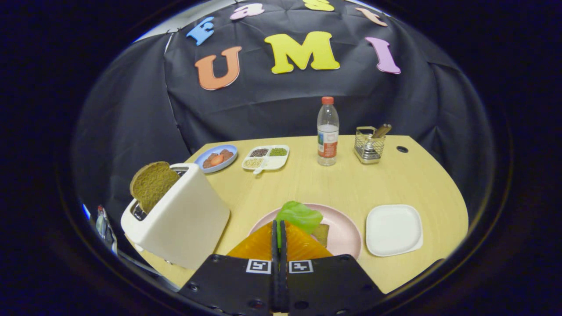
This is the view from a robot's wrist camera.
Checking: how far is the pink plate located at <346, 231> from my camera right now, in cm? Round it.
22 cm.
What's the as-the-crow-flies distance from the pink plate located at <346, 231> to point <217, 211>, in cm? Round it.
26 cm.
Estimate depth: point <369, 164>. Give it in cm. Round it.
41 cm.
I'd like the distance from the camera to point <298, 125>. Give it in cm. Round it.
75 cm.
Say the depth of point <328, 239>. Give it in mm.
215 mm.
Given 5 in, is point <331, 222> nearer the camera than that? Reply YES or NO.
NO.
